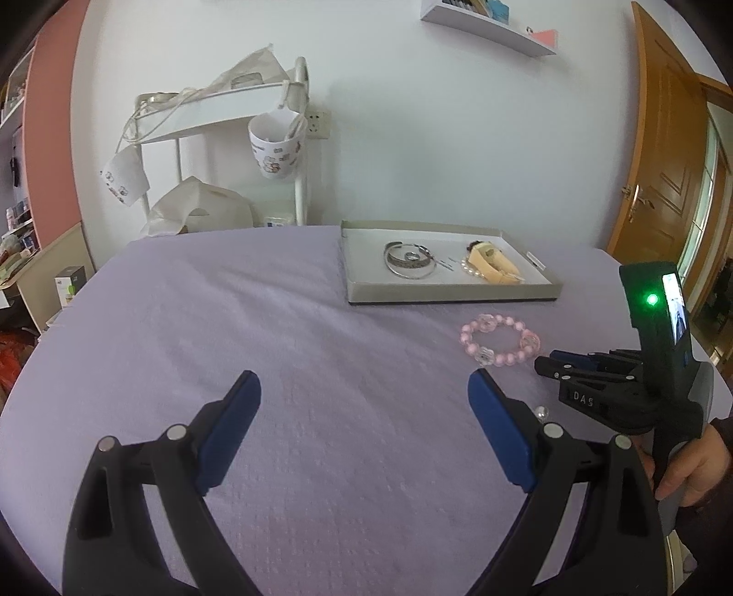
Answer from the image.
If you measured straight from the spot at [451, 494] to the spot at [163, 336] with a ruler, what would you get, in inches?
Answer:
About 11.4 in
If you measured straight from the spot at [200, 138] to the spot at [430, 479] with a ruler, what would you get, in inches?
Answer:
About 36.2 in
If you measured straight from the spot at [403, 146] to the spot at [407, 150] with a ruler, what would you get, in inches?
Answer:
About 0.7 in
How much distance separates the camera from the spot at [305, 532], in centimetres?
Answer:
About 11.8 cm
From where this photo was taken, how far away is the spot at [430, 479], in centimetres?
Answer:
About 15.2 cm
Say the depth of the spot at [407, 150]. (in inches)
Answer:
About 28.8 in
